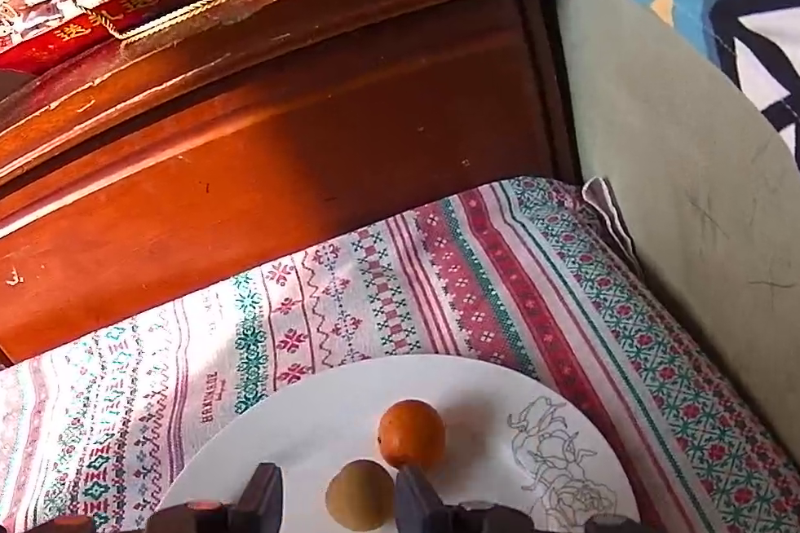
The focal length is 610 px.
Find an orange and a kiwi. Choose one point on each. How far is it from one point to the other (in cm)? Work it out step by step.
Orange: pixel (411, 429), depth ≈ 23.1 cm
Kiwi: pixel (361, 492), depth ≈ 22.7 cm
Gap in the image plane ≈ 3.1 cm
Depth gap = 23.1 - 22.7 = 0.4 cm
Distance = √(gap in the image plane² + depth gap²) = √(3.1² + 0.4²) = 3.1 cm
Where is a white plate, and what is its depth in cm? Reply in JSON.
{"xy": [519, 448], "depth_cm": 23.3}
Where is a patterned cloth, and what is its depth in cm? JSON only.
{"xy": [501, 275], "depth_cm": 31.8}
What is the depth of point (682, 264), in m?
0.254
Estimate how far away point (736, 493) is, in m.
0.177
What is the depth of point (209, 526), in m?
0.095
